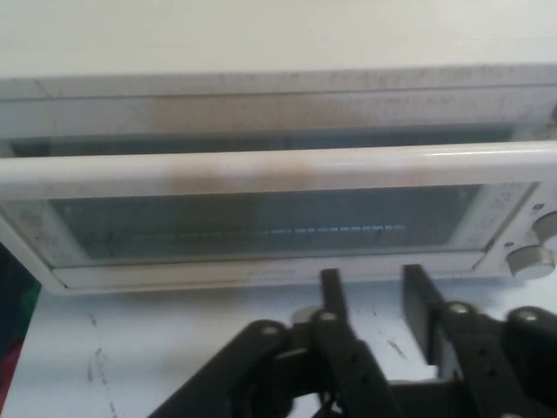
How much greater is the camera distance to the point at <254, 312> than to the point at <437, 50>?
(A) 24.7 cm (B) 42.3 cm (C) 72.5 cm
A
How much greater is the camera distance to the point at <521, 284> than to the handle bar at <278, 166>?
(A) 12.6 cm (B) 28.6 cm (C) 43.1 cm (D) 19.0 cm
B
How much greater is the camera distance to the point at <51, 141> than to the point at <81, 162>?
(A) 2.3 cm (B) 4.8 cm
B
